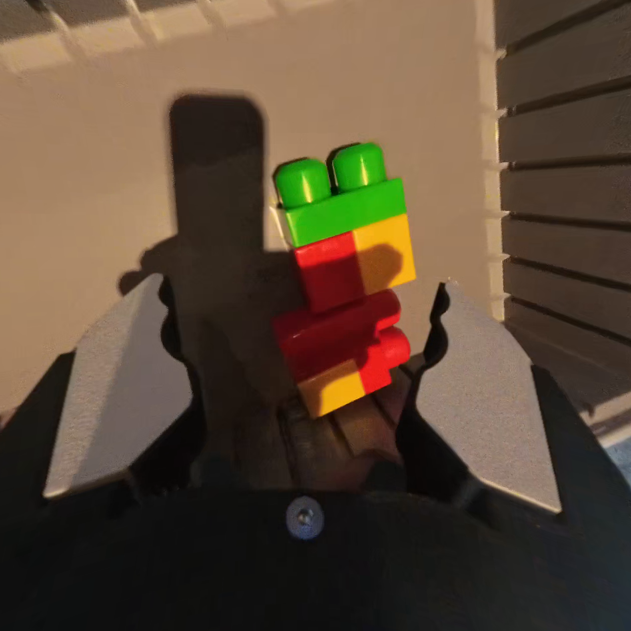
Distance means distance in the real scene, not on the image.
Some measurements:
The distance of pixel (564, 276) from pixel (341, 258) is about 14.3 cm.
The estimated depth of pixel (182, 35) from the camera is 14.1 cm.
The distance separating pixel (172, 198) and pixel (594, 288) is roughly 24.1 cm.
